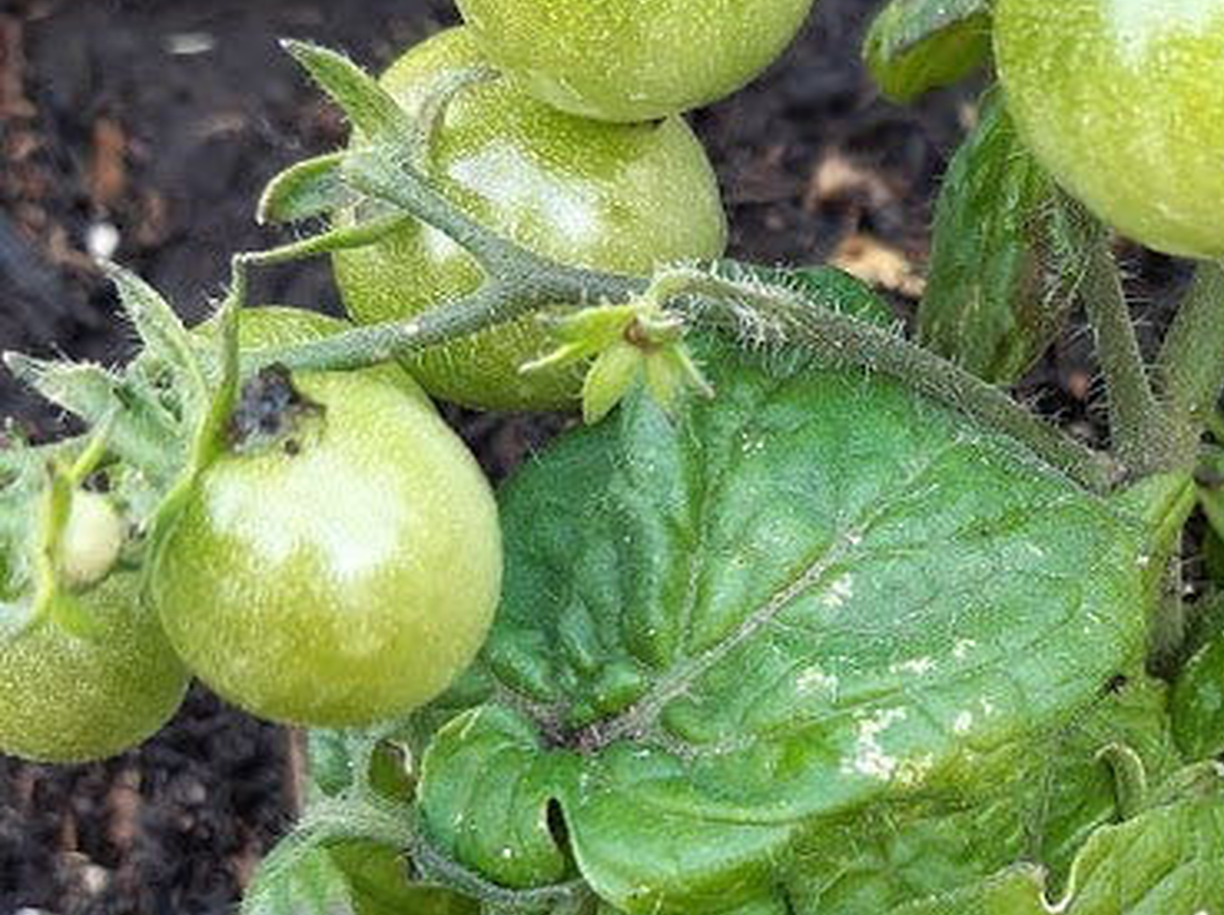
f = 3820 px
Compared to 6 cm, is the pest-damaged leaf seen at (764, 631) wider? True or false?
false
Say which is nearer to the lens: the green tomato seen at (1219, 58) or the pest-damaged leaf seen at (764, 631).
the green tomato
